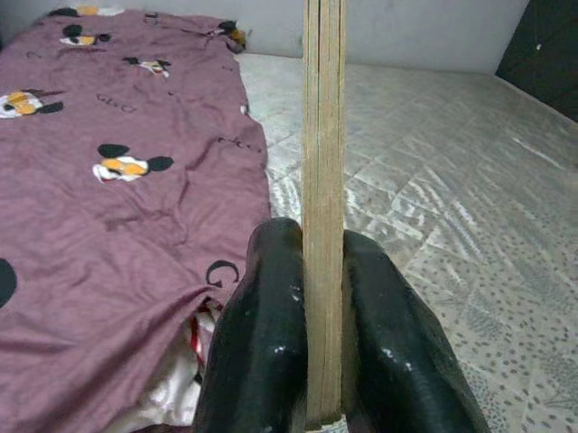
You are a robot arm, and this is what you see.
Operator: Estimate the real-world distance between the spot at (308, 36) and the spot at (326, 69). No need to be exact.
Robot: about 10 millimetres
Operator: Camera distance of the spot at (531, 198)? No need to be exact.
Robot: about 802 millimetres
Operator: dist the spot at (220, 88) to the spot at (260, 152)? No need to be exact.
Robot: about 314 millimetres
Operator: What's the depth to the spot at (326, 69)? No need to be exact.
Robot: about 82 millimetres
Operator: For this image, determine the depth of the spot at (220, 88). No need to be exact.
Robot: about 963 millimetres
Operator: Need to know the nearer one: the spot at (308, 36) or the spot at (260, 152).
Robot: the spot at (308, 36)
Operator: Give me the range from the camera to the spot at (372, 309). No need to be exact.
Robot: about 64 millimetres
